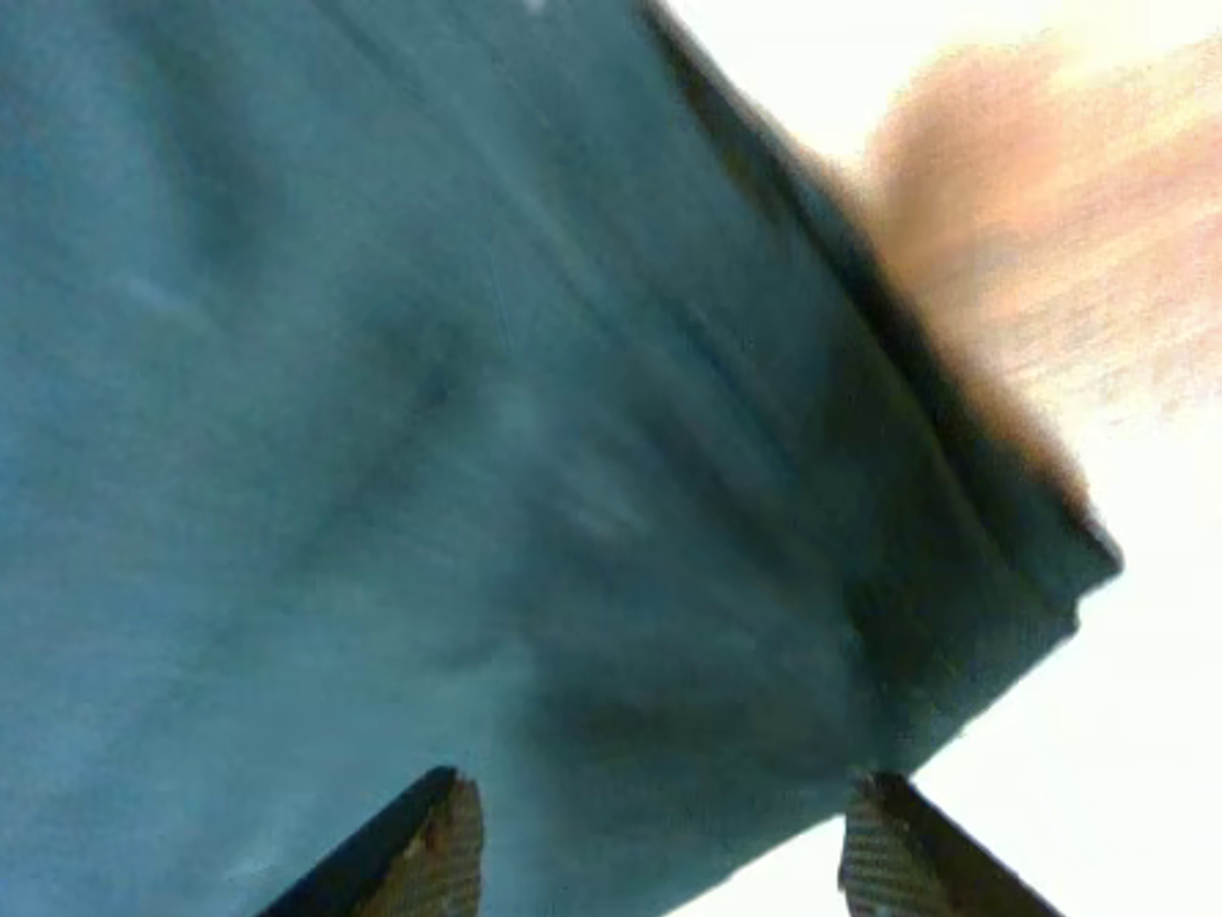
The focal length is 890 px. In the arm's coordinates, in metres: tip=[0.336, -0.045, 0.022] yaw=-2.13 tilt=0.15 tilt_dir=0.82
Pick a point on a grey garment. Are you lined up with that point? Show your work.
Grey garment: pixel (383, 437)
Where the gripper would land: (692, 661)
Offset right in the picture: about -0.040 m
Offset up in the picture: about 0.030 m
Picture right, in the arm's axes = (cos(yaw), sin(yaw)) = (cos(-2.13), sin(-2.13)) = (-0.531, -0.848)
Picture up, in the arm's axes = (-sin(yaw), cos(yaw)) = (0.848, -0.531)
Move = offset right * picture right + offset up * picture up = -0.040 * (-0.531, -0.848) + 0.030 * (0.848, -0.531) = (0.047, 0.018) m
Goal = tip + move = (0.336, -0.045) + (0.047, 0.018) = (0.383, -0.027) m
Length of the move = sqrt(0.047^2 + 0.018^2) = 0.050 m
Lined up (within 0.02 m)? 0.050 >= 0.02, so no
